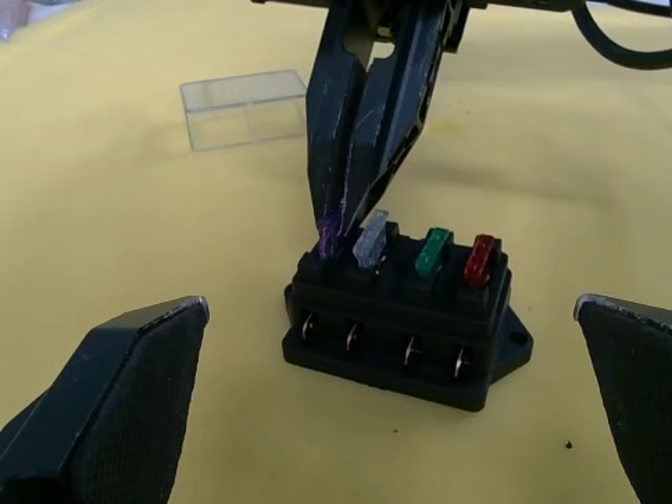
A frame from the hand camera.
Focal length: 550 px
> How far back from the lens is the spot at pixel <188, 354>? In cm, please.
The depth is 9.4 cm.
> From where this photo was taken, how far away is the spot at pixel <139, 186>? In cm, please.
About 27.7 cm from the camera.
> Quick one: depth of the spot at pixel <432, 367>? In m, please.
Close to 0.171 m.
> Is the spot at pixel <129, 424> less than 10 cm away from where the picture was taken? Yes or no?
Yes.
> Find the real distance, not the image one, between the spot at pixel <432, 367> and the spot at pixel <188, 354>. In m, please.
Looks like 0.096 m.
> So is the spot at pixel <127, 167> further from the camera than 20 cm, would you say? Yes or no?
Yes.
